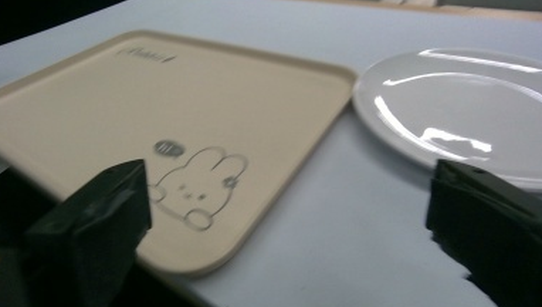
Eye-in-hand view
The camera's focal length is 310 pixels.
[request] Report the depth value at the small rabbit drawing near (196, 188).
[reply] About 23 centimetres.
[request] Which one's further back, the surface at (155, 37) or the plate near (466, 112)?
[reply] The surface at (155, 37).
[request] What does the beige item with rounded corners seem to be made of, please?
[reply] Probably plastic.
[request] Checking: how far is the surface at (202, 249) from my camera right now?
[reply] About 19 centimetres.
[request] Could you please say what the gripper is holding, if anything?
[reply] It doesn't seem to be holding anything.
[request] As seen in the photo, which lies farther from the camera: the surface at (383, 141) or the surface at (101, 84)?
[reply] The surface at (101, 84).
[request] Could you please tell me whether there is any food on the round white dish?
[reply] No, it's empty.
